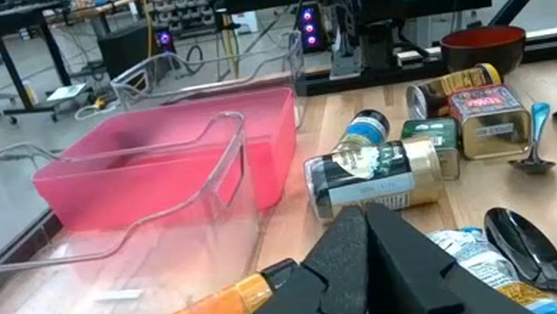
**distance from the spot at pixel (483, 42) to the spot at pixel (52, 95) (centimetres)? Round it. Digits only.**
442

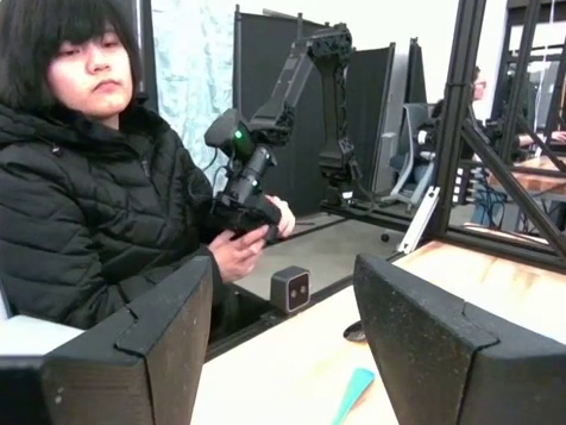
**distance from the spot at pixel (21, 69) to the spot at pixel (344, 282) (centimetres)? Round it. Digits only.**
53

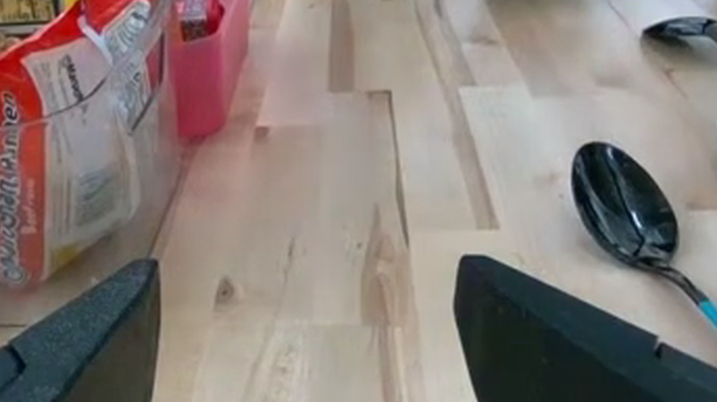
**distance from the spot at pixel (545, 15) to the spot at pixel (484, 346) (centimetres)? Round it. Digits only.**
51

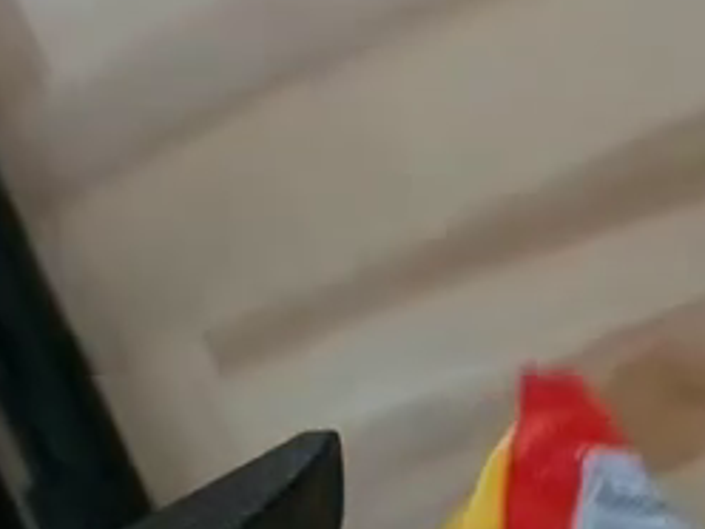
**distance from the spot at pixel (447, 135) to the spot at pixel (234, 200) (centimetres)? Round it. Digits only.**
7

